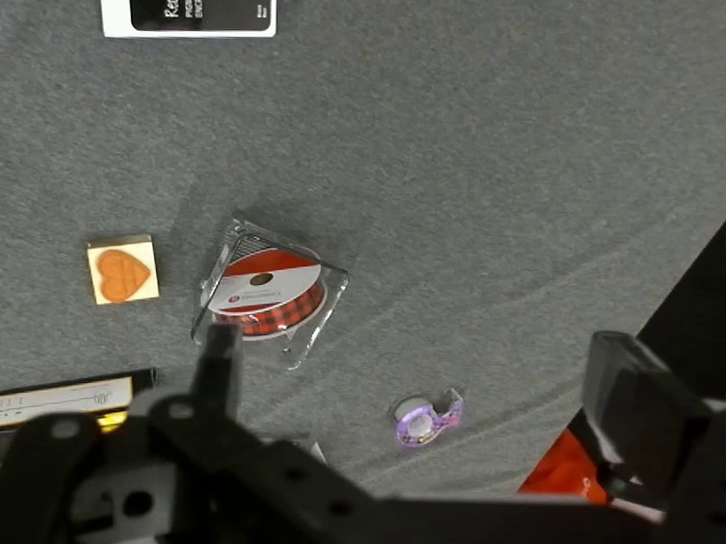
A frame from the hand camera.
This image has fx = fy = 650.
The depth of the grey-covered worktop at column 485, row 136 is 597 millimeters.
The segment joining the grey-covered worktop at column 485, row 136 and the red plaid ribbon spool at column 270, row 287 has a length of 244 millimeters.
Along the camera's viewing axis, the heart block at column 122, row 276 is 513 millimeters out.
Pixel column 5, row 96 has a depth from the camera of 446 millimeters.
